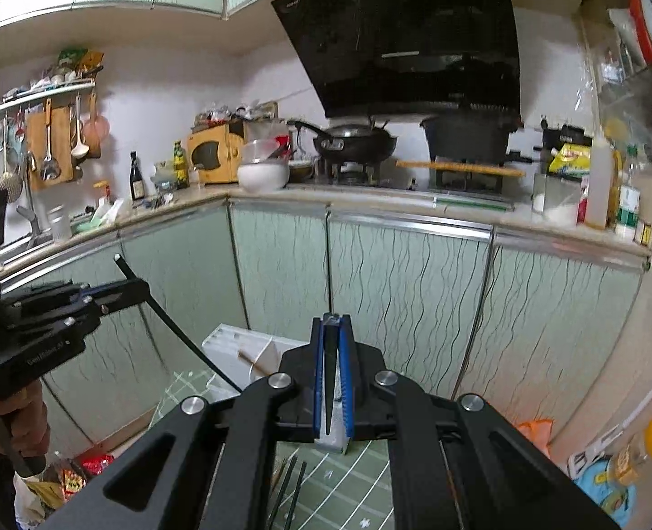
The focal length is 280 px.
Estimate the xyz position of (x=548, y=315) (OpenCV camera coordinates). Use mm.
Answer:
(517, 121, 488)

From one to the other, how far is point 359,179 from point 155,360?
3.322ft

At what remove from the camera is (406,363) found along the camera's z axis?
789mm

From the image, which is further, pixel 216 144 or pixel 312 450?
pixel 216 144

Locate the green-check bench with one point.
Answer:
[354,503]

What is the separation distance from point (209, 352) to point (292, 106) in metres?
1.379

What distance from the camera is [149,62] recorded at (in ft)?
3.058

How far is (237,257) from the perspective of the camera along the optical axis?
3.542ft

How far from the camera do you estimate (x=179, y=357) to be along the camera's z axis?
0.924m

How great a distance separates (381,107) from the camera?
1055 mm

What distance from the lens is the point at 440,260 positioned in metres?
0.626

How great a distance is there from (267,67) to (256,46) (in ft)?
0.672

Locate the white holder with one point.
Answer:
(236, 347)

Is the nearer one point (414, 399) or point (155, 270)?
point (414, 399)

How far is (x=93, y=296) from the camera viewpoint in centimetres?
13.2

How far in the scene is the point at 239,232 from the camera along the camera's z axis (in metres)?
1.016

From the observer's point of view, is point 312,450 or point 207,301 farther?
point 207,301

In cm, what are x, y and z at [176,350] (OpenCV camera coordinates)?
(-56.3, 32.6, 90.8)

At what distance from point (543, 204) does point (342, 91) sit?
3.084 ft
